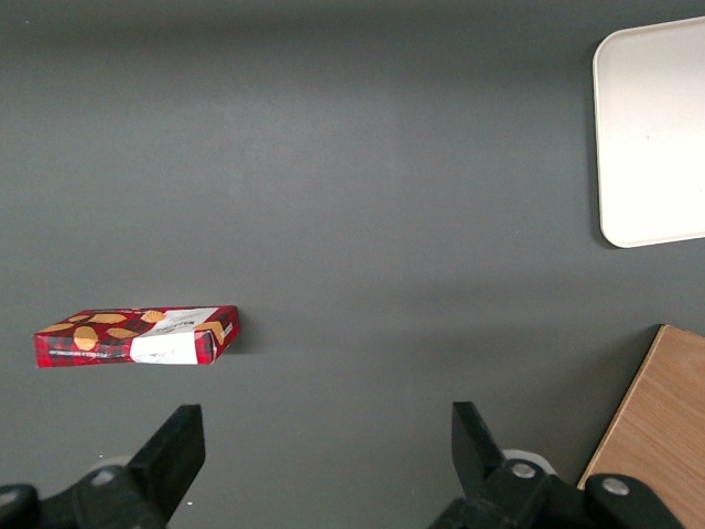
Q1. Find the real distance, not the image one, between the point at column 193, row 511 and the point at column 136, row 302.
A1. 0.326 m

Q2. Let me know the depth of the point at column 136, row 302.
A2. 0.581 m

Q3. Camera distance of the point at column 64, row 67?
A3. 0.542 m

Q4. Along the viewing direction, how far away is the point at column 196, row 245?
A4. 0.571 m

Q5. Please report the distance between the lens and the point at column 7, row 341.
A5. 0.565 m

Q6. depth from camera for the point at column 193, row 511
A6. 0.634 m

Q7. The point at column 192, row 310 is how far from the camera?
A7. 0.571 m

